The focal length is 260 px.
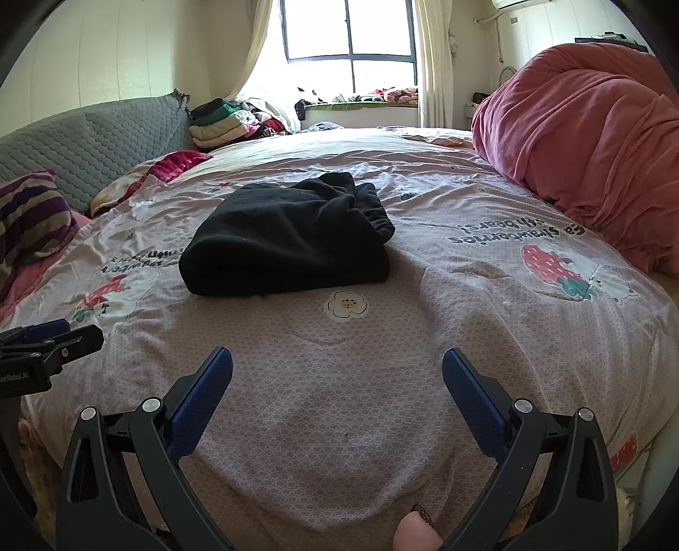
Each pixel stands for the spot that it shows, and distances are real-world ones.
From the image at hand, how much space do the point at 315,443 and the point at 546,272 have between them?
0.878 ft

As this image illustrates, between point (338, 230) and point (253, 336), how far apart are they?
0.11 meters

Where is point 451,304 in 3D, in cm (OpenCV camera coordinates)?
(7.2, 1.6, 15.4)

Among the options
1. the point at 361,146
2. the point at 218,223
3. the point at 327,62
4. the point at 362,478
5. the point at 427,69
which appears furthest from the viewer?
the point at 327,62

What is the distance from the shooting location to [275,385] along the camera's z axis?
15.0 centimetres

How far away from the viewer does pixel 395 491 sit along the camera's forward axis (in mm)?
94

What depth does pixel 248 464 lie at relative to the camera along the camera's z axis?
109 mm

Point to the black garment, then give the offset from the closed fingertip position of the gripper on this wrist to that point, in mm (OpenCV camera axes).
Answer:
[288, 237], offset (-45, -73, 100)

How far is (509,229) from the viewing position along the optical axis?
0.30 metres

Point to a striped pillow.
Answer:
(30, 215)

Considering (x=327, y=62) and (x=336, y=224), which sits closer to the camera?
(x=336, y=224)

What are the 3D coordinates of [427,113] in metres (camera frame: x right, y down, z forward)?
(0.992, -1.822, 2.342)

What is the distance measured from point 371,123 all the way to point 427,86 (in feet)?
2.64

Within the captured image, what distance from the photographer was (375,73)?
2657 millimetres

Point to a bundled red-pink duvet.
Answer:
[593,139]

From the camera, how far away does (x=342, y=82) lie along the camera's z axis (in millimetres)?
2733

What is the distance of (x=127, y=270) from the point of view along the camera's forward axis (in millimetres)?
310

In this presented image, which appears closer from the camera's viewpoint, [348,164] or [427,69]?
[348,164]

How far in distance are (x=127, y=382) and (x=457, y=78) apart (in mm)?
3476

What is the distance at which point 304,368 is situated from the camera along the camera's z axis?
0.521ft
